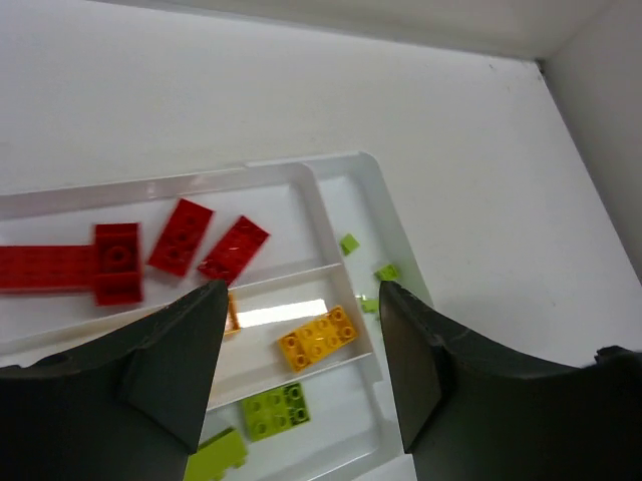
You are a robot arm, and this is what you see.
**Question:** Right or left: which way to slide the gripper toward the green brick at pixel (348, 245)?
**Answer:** right

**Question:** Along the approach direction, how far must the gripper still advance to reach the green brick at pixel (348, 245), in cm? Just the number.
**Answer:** 16.5

